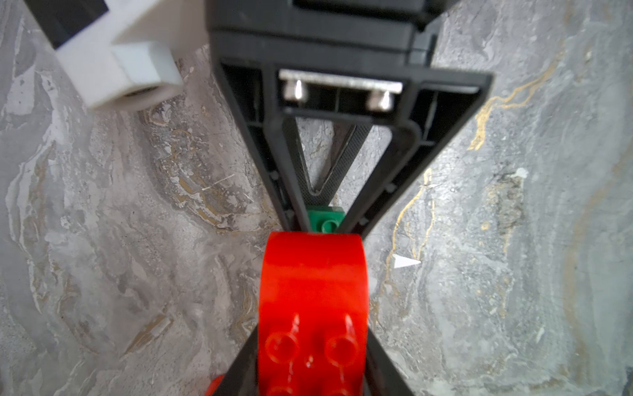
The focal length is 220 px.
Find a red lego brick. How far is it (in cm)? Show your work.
Position in the image: (313, 289)
Opposite edges: (259, 313), (367, 316)
Span in the image = sqrt((367 - 259)^2 + (316 - 313)^2) = 108 px
Real span ≈ 3.3 cm
Depth = focal length * real span / span in the image = 220 * 3.3 / 108 = 6.7 cm
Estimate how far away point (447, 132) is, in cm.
6.1
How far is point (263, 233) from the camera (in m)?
0.161
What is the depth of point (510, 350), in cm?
16.3
